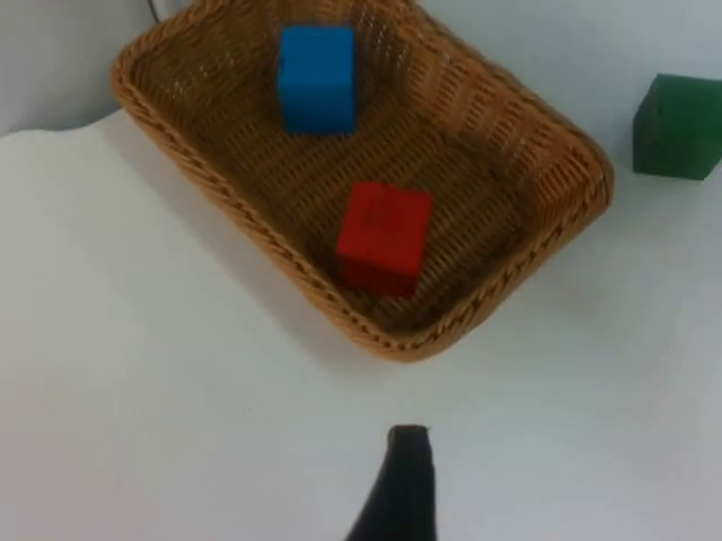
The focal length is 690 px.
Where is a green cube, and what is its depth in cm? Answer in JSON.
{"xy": [677, 125], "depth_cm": 45.1}
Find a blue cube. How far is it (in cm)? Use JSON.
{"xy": [317, 77], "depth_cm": 45.0}
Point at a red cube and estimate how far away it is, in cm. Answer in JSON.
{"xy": [384, 237], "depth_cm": 39.9}
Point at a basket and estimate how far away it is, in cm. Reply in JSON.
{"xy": [564, 148], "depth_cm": 42.9}
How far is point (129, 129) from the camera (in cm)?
51.0
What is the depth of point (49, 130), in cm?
52.7
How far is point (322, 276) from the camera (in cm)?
39.3
